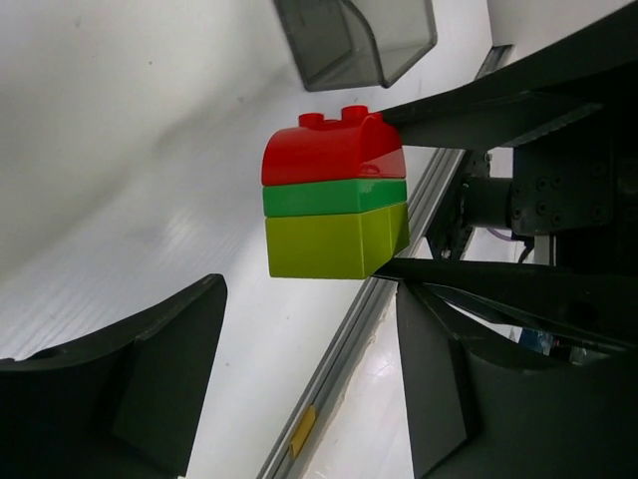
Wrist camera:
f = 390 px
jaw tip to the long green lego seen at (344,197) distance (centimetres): 4.9
